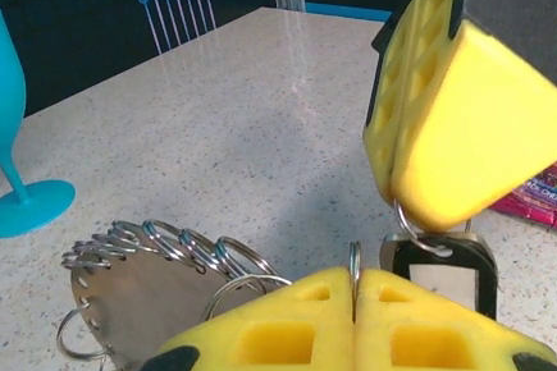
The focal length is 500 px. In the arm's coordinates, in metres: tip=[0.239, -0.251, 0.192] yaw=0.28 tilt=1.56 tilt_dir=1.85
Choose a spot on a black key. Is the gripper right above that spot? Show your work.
Black key: pixel (441, 280)
Spot straight below the gripper: below the picture
Error right in the picture ≈ 0.016 m
Error up in the picture ≈ 0.007 m
Picture right, in the arm's axes = (cos(yaw), sin(yaw)) = (cos(0.28), sin(0.28)) = (0.961, 0.276)
Picture up, in the arm's axes = (-sin(yaw), cos(yaw)) = (-0.276, 0.961)
Move = error right * picture right + error up * picture up = 0.016 * (0.961, 0.276) + 0.007 * (-0.276, 0.961) = (0.013, 0.011) m
Target = tip + move = (0.239, -0.251) + (0.013, 0.011) = (0.252, -0.240) m
Distance to move = sqrt(0.013^2 + 0.011^2) = 0.017 m
Lined up (within 0.02 m)? 0.017 < 0.02, so yes
